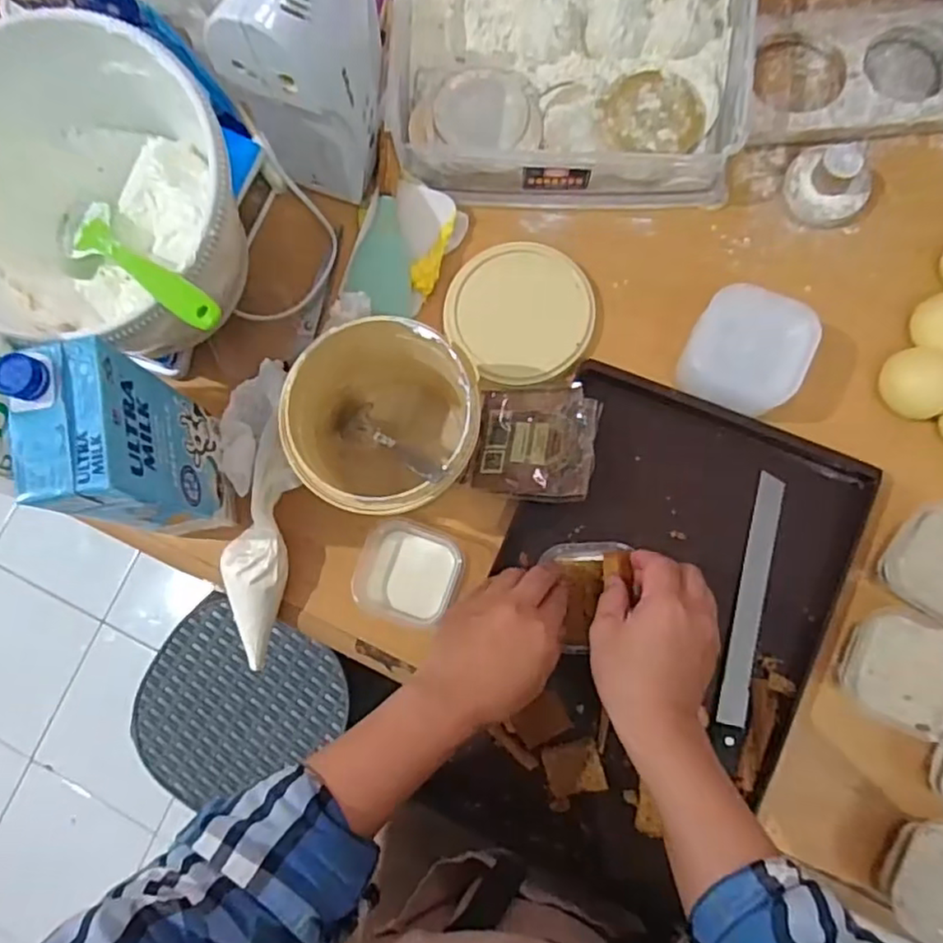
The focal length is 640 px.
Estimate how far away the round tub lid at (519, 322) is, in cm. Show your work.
Edge pixels: (442, 314), (597, 314)
True span across the line of sight ≈ 13.2 cm
Apparent span = 597 − 442 = 155 px
Distance = focal length × true span / apparent span = 640 × 13.2 / 155 = 54.5 cm
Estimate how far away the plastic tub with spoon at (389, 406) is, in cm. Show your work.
Edge pixels: (278, 416), (481, 416)
True span across the line of sight ≈ 15.1 cm
Apparent span = 481 − 278 = 203 px
Distance = focal length × true span / apparent span = 640 × 15.1 / 203 = 47.6 cm
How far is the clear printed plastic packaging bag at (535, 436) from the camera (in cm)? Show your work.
Edge pixels: (477, 442), (595, 442)
True span across the line of sight ≈ 9.4 cm
Apparent span = 595 − 477 = 118 px
Distance = focal length × true span / apparent span = 640 × 9.4 / 118 = 51.0 cm
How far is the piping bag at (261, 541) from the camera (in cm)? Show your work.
Edge pixels: (259, 369), (263, 667)
True span across the line of sight ≈ 24.6 cm
Apparent span = √((263 − 259)² + (667 − 369)²) = 298 px
Distance = focal length × true span / apparent span = 640 × 24.6 / 298 = 52.8 cm
